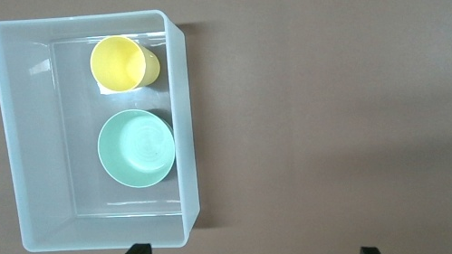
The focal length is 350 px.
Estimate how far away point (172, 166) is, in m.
0.576
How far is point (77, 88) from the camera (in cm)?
56.6
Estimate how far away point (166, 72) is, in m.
0.556
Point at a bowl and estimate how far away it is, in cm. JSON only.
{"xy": [137, 149], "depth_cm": 57.2}
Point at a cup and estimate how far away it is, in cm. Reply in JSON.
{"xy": [122, 63], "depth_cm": 52.4}
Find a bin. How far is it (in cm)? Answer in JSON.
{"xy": [23, 139], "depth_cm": 50.7}
